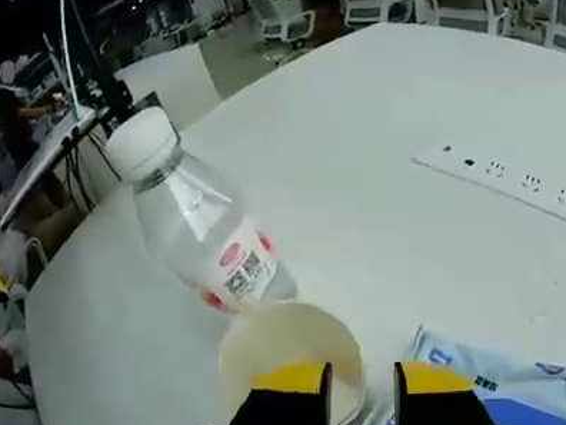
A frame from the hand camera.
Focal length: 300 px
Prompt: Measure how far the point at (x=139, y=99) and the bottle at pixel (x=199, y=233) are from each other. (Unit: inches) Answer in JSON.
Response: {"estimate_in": 73.5}

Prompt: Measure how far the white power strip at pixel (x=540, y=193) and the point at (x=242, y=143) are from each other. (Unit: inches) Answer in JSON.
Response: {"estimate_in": 15.5}

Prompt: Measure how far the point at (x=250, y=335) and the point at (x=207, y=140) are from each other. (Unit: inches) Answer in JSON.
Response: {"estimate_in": 16.5}

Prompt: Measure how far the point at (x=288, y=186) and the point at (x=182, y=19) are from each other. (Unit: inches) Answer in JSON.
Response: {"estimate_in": 208.4}

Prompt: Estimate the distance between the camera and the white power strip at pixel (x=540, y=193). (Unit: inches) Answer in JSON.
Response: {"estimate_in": 8.3}

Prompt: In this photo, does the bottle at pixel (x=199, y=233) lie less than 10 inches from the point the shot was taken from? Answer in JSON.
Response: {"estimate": true}

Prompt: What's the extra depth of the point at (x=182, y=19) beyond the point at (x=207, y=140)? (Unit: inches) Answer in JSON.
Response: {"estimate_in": 143.4}

